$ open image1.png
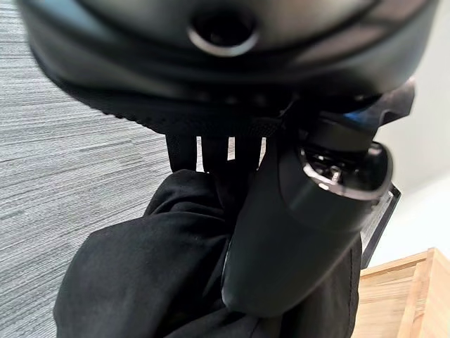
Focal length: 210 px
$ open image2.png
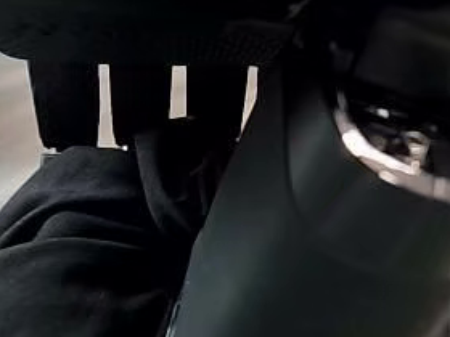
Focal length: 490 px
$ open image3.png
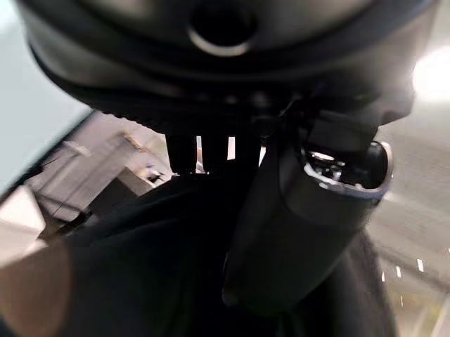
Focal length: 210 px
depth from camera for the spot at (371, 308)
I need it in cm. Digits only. 9.0
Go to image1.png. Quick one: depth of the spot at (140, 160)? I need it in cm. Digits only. 69.6
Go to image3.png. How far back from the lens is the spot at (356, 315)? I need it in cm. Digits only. 8.2
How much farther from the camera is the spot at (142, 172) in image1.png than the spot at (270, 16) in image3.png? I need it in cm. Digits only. 63.7
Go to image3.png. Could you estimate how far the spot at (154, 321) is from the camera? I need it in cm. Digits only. 7.4
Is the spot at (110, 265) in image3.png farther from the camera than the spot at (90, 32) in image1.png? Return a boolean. True
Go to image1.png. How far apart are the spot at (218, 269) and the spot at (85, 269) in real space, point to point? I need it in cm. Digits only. 5.8
